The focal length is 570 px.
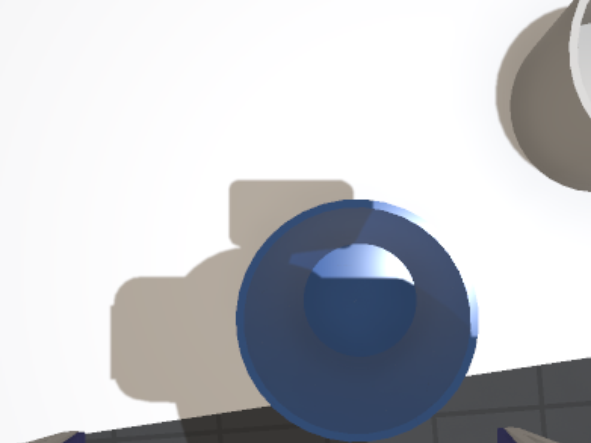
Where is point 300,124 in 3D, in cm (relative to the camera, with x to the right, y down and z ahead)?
(0.3, -4.9, 29.4)

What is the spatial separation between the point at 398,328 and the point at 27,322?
0.626 ft

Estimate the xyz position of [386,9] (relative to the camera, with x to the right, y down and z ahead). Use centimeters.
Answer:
(4.6, -10.7, 29.1)

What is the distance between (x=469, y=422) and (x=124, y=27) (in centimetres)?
26.8

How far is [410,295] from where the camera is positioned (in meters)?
0.28

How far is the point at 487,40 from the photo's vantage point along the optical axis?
0.28 metres

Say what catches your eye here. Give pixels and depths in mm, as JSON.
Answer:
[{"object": "cup", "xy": [357, 321], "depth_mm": 282}]

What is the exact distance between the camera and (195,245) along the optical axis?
0.30 m

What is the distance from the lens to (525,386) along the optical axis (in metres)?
0.27

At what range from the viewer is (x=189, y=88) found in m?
0.30

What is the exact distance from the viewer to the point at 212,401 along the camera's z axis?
29.4 cm

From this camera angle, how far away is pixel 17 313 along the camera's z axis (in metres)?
0.31

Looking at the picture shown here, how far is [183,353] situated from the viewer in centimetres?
29.7

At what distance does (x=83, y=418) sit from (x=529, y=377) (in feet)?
0.75
